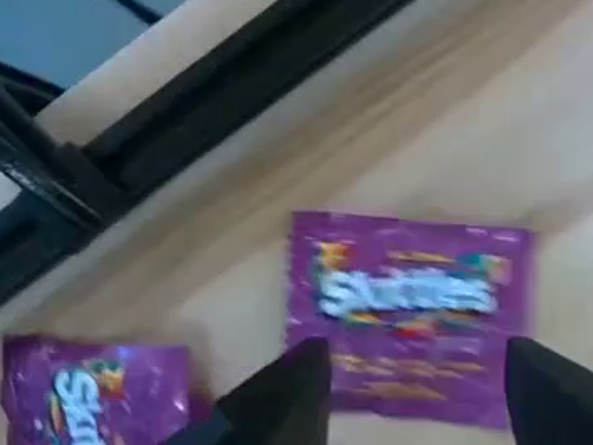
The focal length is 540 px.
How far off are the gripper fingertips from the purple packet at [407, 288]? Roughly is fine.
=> approx. 8 cm
